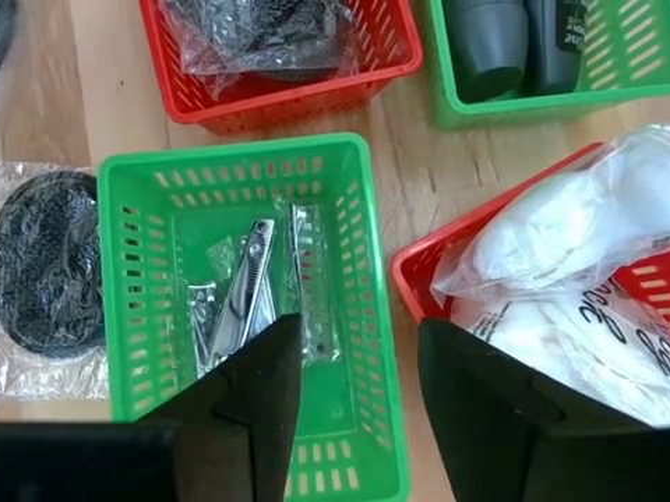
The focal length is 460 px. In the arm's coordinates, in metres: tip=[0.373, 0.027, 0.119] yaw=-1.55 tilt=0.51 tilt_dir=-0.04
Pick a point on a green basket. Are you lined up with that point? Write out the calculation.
Green basket: pixel (150, 181)
Where the gripper would land: (330, 324)
Offset right in the picture ≈ -0.083 m
Offset up in the picture ≈ 0.063 m
Picture right, in the arm's axes = (cos(yaw), sin(yaw)) = (cos(-1.55), sin(-1.55)) = (0.021, -1.000)
Picture up, in the arm's axes = (-sin(yaw), cos(yaw)) = (1.000, 0.021)
Move = offset right × picture right + offset up × picture up = -0.083 × (0.021, -1.000) + 0.063 × (1.000, 0.021) = (0.061, 0.084) m
New position = tip + move = (0.373, 0.027) + (0.061, 0.084) = (0.434, 0.111) m
Distance to move = √(0.061² + 0.084²) = 0.104 m
Lined up (within 0.02 m)? 0.104 ≥ 0.02, so no
